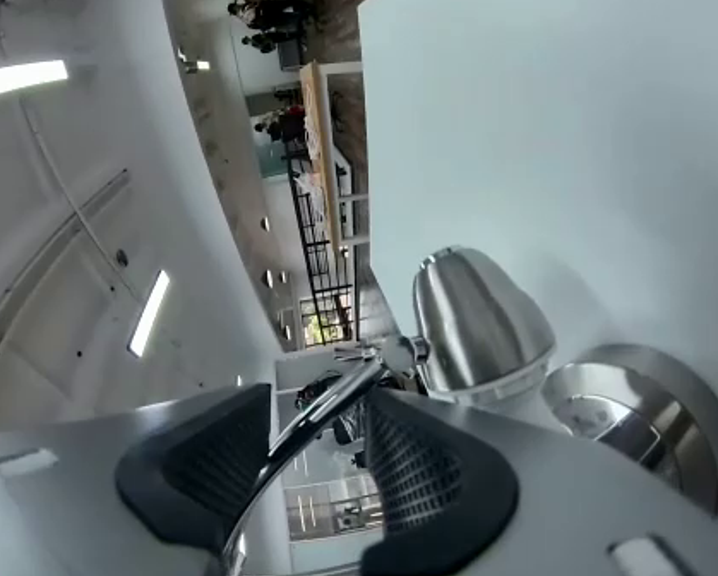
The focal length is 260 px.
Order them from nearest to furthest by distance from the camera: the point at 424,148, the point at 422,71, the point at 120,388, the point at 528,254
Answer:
the point at 528,254
the point at 422,71
the point at 424,148
the point at 120,388

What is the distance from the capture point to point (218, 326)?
16.893 ft

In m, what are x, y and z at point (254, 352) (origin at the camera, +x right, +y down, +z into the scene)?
(-2.437, 1.569, 5.737)

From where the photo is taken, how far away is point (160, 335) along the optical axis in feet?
11.61

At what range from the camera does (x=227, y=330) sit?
207.86 inches

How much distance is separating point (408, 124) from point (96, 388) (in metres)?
3.74

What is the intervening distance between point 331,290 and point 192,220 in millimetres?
2901

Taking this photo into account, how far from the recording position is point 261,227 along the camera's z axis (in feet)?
16.07

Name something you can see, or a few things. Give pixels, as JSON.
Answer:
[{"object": "thin curved chrome rod", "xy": [302, 419]}]

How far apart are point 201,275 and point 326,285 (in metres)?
2.50

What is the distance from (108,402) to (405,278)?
3725 mm

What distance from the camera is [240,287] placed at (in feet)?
15.66

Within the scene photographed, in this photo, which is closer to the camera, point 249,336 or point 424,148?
point 424,148

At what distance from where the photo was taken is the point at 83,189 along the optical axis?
71.39 inches

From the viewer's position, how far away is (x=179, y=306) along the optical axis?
4.35 meters

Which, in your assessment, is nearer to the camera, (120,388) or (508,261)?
(508,261)

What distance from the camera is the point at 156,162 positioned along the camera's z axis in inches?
106.84

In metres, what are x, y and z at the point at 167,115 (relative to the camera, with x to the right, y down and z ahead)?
(-2.469, -2.250, 2.359)
